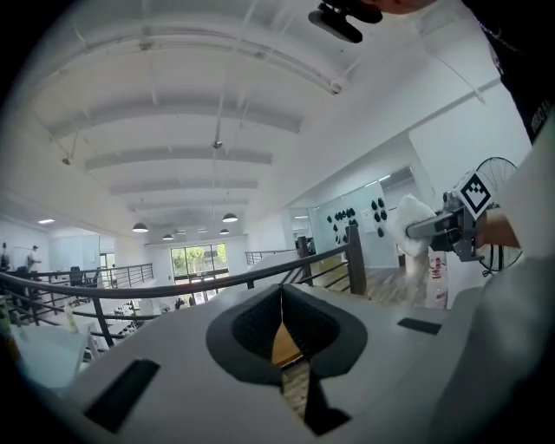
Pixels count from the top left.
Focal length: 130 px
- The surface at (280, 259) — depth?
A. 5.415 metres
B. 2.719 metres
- B.
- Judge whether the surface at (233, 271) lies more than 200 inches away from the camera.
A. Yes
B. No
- A.
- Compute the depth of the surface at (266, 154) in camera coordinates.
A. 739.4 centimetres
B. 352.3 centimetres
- B.
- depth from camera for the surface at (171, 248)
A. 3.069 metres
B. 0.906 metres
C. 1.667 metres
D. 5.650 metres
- D.
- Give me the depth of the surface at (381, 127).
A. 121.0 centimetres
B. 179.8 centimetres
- A.
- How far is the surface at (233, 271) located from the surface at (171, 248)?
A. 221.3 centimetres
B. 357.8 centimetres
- B.
